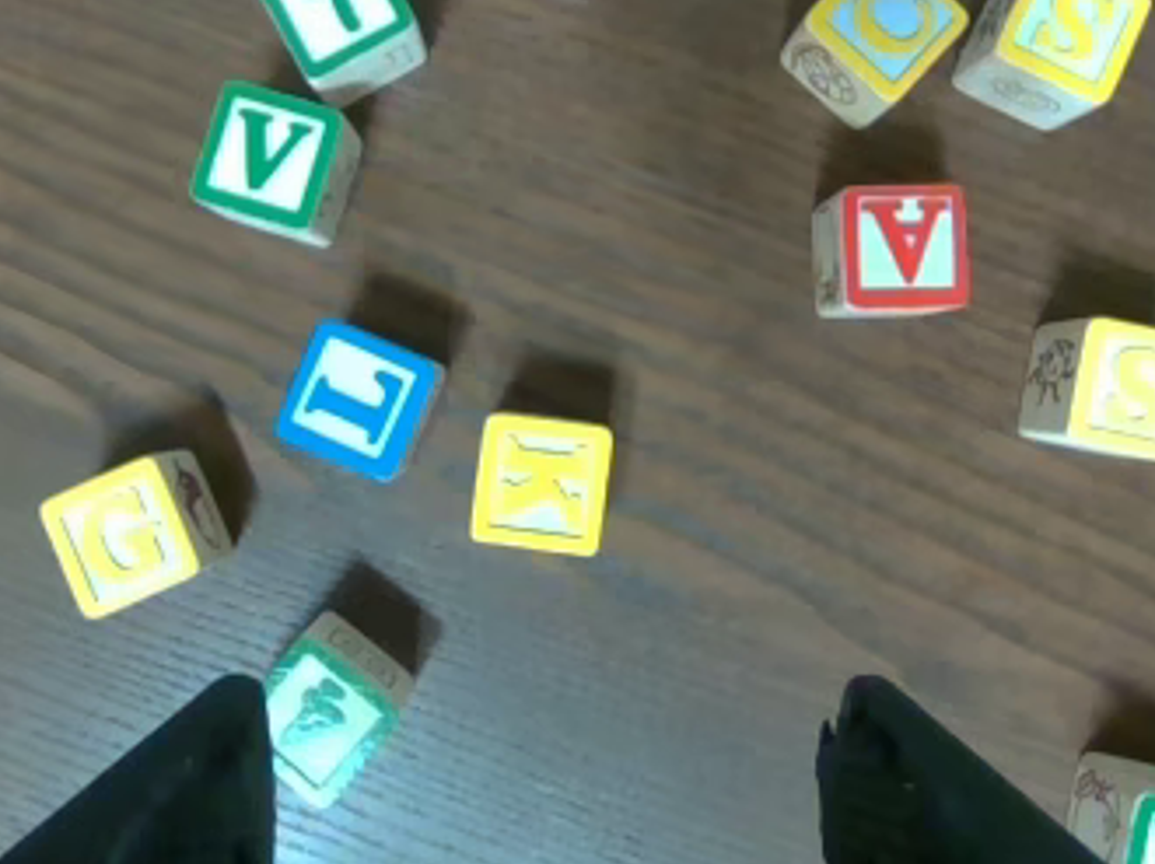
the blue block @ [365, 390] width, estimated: 1.2 in
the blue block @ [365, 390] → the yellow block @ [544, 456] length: 1.7 in
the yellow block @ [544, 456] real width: 1.2 in
